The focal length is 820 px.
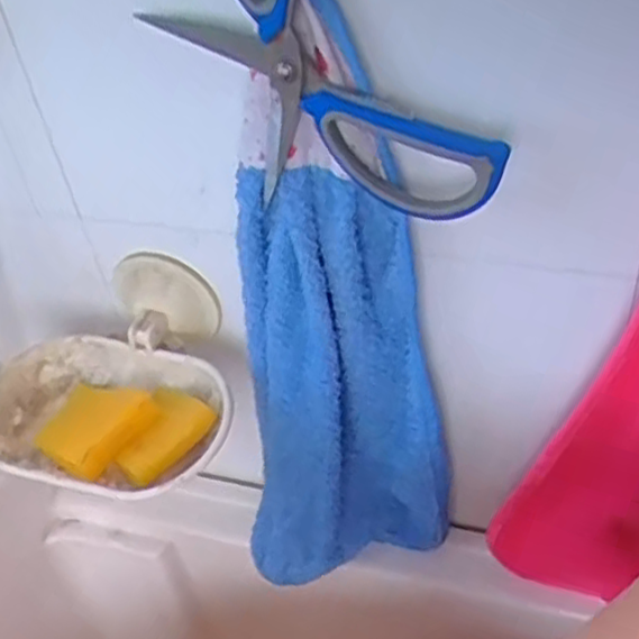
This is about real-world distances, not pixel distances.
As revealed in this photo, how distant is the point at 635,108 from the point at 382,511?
326 mm

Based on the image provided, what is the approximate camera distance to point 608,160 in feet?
1.097

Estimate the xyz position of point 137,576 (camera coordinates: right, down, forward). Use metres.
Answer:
(-0.137, 0.194, 0.611)

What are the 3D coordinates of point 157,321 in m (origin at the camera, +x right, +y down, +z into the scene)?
(-0.094, 0.002, 0.482)

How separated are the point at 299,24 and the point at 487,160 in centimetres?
9.4

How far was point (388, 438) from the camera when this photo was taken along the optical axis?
488 millimetres

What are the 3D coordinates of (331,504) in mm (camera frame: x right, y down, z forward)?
(8, 115, 502)

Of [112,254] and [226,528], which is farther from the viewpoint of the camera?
[226,528]

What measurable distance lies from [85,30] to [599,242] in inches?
10.50

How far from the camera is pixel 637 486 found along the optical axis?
440mm

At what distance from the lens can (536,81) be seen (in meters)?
0.286

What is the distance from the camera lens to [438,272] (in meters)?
0.416

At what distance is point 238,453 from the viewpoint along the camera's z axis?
1.940 ft

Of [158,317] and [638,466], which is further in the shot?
[158,317]

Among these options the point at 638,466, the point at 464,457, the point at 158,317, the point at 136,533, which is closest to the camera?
the point at 638,466

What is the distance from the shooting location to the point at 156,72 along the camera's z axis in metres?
0.382

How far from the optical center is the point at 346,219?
0.386 meters

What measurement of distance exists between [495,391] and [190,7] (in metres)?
0.276

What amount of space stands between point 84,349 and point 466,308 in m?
0.223

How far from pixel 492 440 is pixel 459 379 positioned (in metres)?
0.062

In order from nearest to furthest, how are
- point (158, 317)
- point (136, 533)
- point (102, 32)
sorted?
point (102, 32) < point (158, 317) < point (136, 533)

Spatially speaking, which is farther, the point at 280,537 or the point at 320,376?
the point at 280,537

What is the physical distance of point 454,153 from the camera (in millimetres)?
334
